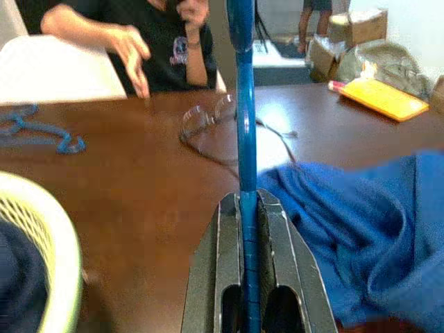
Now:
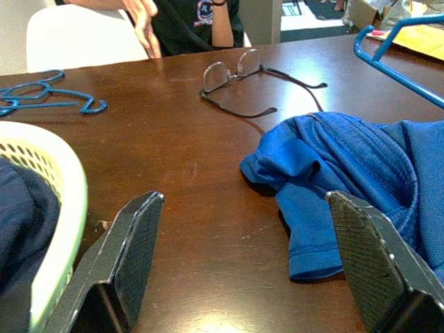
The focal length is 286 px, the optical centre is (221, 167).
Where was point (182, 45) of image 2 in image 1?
[158, 81]
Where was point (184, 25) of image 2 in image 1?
[161, 61]
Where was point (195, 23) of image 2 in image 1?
[171, 59]
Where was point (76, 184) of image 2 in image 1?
[70, 243]
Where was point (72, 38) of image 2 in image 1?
[47, 70]
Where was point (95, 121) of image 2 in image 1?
[72, 160]
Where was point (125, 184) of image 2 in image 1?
[105, 230]
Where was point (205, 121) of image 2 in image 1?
[185, 164]
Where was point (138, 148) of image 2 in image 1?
[118, 191]
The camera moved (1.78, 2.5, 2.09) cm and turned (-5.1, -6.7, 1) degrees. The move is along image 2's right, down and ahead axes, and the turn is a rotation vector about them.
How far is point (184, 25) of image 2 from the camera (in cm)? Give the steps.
In image 1: (161, 61)
Lens distortion: small
With the camera's turn undone = (161, 61) rotated by (5.1, 6.7, -1) degrees = (192, 34)
Parallax in y = 34 - 25 = 9 px, too small to triangulate
Depth by eye ≈ 87.8 cm
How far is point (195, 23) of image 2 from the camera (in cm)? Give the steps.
In image 1: (171, 59)
Lens distortion: small
With the camera's turn undone = (171, 59) rotated by (5.1, 6.7, -1) degrees = (202, 31)
Parallax in y = 31 - 23 = 8 px, too small to triangulate
Depth by eye ≈ 91.6 cm
